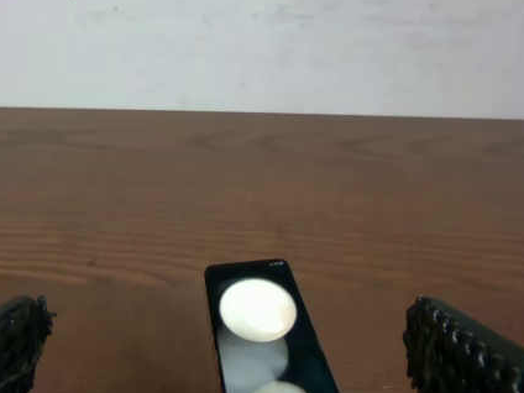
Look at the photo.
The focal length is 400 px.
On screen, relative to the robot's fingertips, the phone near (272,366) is lower.
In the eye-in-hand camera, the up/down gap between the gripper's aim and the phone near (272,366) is 0.149 m down.
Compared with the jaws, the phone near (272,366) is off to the right.
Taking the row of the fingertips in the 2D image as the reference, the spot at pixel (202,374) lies below it.
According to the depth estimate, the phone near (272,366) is 0.255 m from the camera.
